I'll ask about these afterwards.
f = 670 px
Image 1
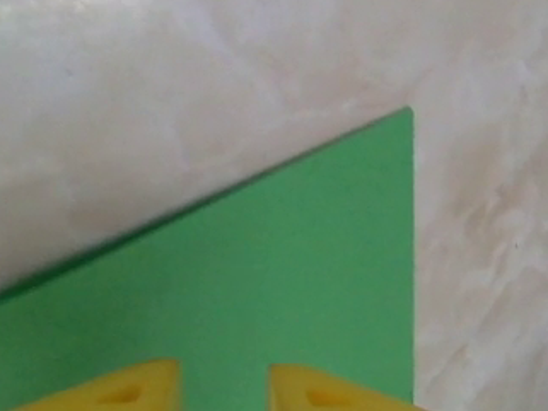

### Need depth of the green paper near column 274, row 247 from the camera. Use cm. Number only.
12.5

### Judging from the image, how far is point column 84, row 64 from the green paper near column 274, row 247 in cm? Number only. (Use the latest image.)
5.2

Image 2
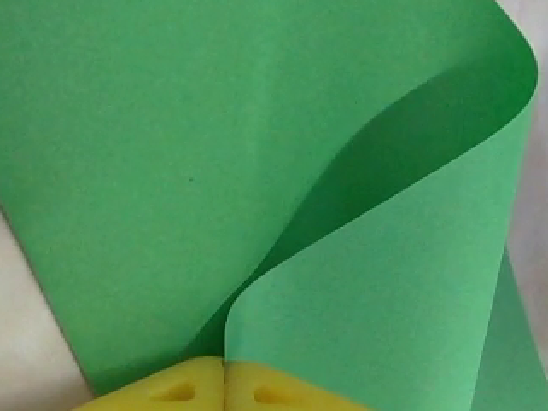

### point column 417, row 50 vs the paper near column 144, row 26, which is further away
point column 417, row 50

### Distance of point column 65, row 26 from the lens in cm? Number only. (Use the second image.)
7.9

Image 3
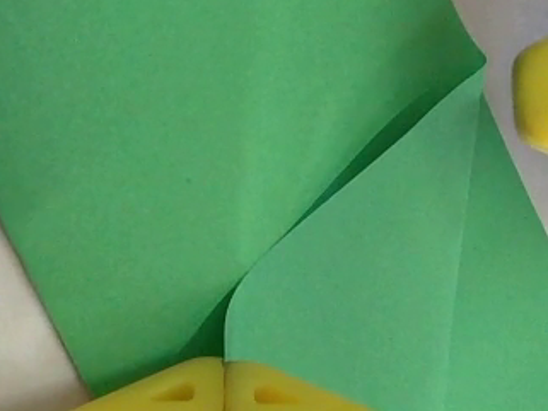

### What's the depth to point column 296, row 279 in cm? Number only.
10.7

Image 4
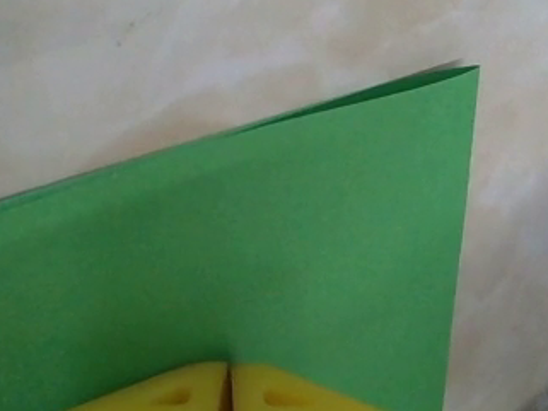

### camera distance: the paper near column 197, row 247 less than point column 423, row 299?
yes

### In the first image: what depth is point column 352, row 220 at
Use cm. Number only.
13.8

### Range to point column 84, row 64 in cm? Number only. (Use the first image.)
8.9

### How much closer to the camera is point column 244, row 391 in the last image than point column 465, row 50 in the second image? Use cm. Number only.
5.7

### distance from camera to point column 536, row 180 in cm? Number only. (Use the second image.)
16.7

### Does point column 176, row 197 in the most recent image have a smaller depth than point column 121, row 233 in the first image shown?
yes

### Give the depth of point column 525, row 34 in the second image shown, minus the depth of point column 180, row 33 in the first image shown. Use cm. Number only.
6.4

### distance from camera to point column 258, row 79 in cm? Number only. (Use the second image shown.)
10.1

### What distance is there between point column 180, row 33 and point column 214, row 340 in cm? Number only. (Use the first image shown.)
5.5

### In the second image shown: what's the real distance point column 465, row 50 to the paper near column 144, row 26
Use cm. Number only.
7.8

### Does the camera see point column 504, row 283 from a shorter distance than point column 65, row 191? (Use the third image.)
no

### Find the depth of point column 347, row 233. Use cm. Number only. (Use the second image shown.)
11.1

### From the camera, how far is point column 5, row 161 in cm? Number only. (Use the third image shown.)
7.5

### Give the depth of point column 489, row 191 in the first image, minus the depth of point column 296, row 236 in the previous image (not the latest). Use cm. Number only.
6.7

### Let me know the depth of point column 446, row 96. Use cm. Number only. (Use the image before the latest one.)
13.5

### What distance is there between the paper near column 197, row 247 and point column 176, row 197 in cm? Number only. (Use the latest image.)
0.8

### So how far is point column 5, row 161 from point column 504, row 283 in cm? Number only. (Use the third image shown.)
11.3

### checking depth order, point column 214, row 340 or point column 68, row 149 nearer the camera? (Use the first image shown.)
point column 68, row 149

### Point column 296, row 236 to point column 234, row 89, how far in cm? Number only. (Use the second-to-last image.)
2.5

